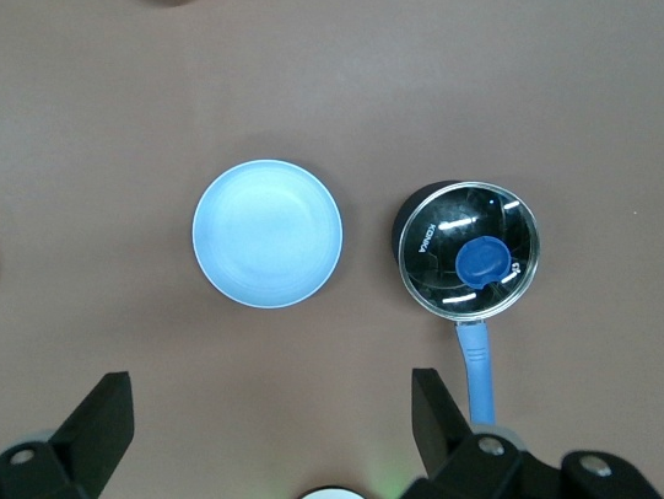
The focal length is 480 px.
To grab the lidded saucepan at (465, 251), do I steer left or right? Format: JSON
Answer: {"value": "right"}
How far back from the lens is the lidded saucepan at (465, 251) in metres? Format: JSON
Answer: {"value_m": 0.548}
